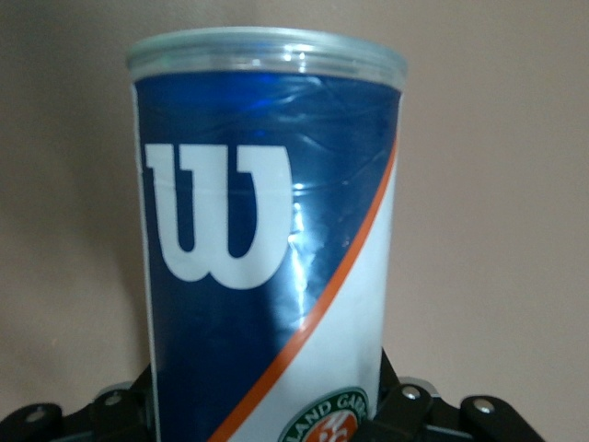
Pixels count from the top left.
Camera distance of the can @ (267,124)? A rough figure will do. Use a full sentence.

The photo places the can @ (267,124) at a depth of 8 centimeters.

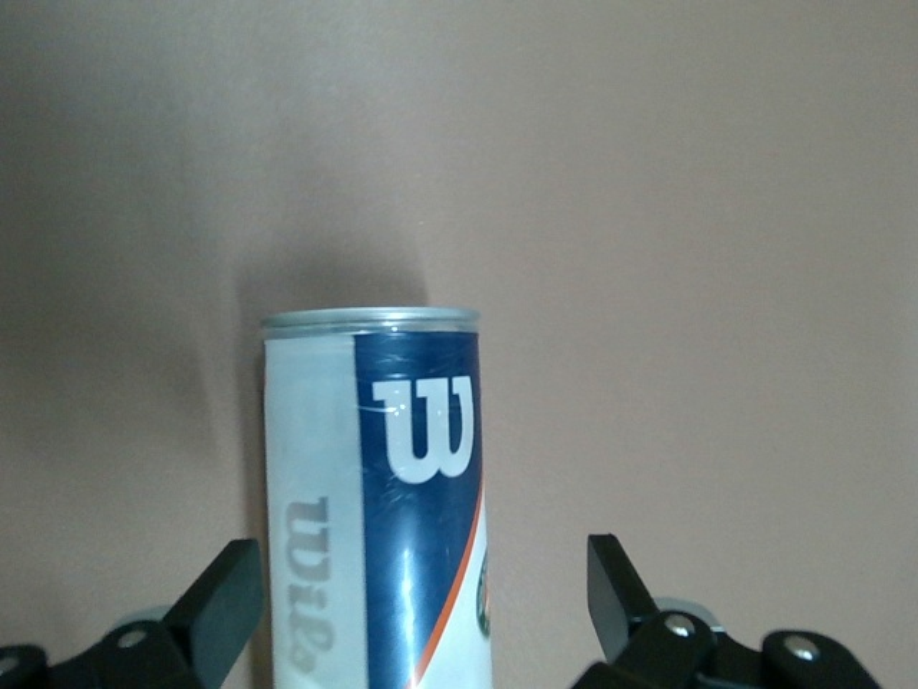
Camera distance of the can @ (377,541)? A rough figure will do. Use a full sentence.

The photo places the can @ (377,541) at a depth of 15 centimeters.

